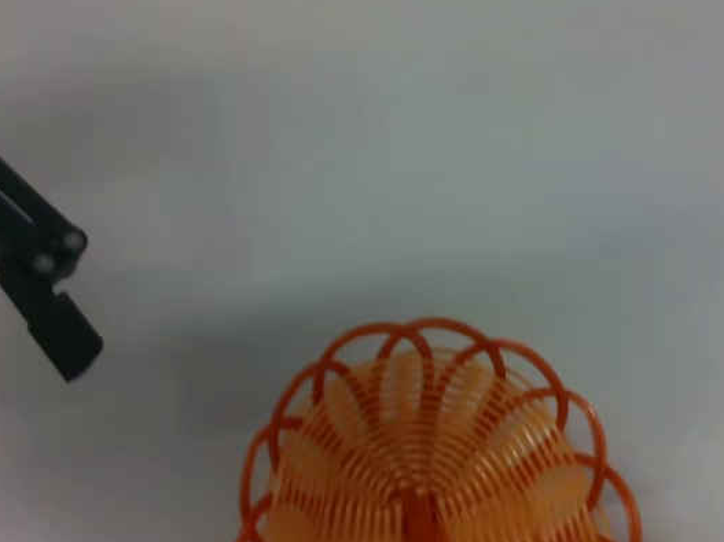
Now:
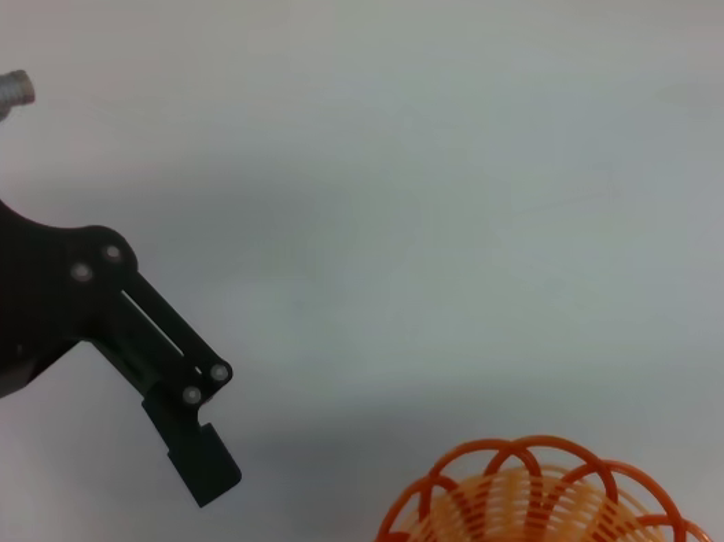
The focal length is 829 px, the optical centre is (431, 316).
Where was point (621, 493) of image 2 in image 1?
[509, 370]
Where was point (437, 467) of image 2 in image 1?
[328, 351]
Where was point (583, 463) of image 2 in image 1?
[472, 342]
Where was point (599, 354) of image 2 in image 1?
[495, 246]
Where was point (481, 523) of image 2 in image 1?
[376, 407]
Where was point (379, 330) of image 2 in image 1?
[274, 228]
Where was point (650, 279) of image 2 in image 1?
[545, 171]
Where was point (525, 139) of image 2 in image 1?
[420, 33]
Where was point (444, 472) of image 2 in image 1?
[336, 357]
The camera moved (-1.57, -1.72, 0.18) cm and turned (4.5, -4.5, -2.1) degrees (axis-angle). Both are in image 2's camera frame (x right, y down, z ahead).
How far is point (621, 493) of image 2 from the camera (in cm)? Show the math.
Match in image 1: (509, 370)
Lens distortion: small
With the camera's turn undone = (509, 370) rotated by (-4.5, 4.5, 2.1) degrees = (573, 441)
Disparity in y = 441 − 493 = -52 px
Pixels from centre = 441 − 316 = 125 px
Depth = (focal length × move down − pixels from centre × move ahead) ÷ disparity = (829 × (-1.72) − 125 × 0.18) ÷ (-52) = (-1425.88 − 22.5) ÷ (-52) = -1448.38 ÷ (-52) = 27.9 cm
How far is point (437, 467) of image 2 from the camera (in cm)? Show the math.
Match in image 1: (328, 351)
Lens distortion: small
With the camera's turn undone = (328, 351) rotated by (-4.5, 4.5, 2.1) degrees = (391, 414)
Disparity in y = 414 − 467 = -53 px
Pixels from centre = 414 − 316 = 98 px
Depth = (focal length × move down − pixels from centre × move ahead) ÷ disparity = (829 × (-1.72) − 98 × 0.18) ÷ (-53) = (-1425.88 − 17.64) ÷ (-53) = -1443.52 ÷ (-53) = 27.2 cm
